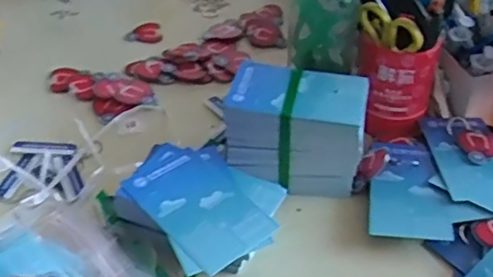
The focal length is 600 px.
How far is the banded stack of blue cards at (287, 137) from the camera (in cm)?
63.4
